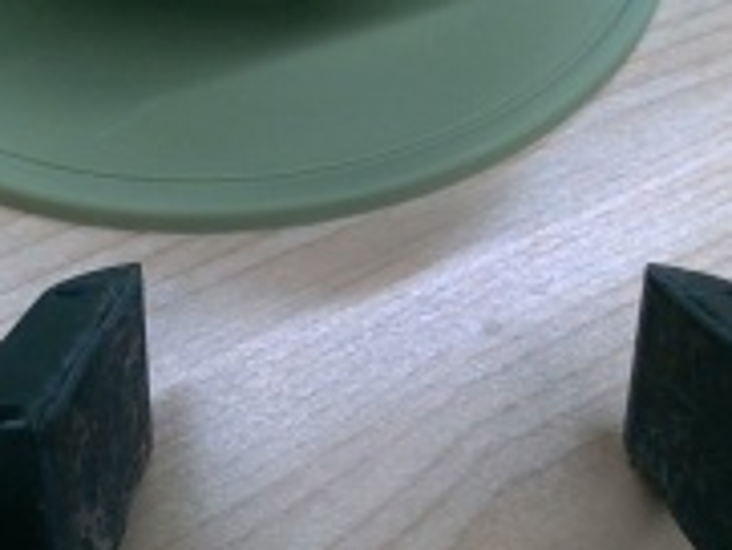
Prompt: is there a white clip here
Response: no

Prompt: Depth reading at the spot at (361, 531)?
Response: 102 millimetres

Prompt: Along the viewing direction, how far away is the spot at (568, 422)?
Response: 110 millimetres

Prompt: Estimate the camera's range to the matt green plate located at (54, 103).
Response: 127 millimetres

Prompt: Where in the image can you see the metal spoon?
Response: no metal spoon visible

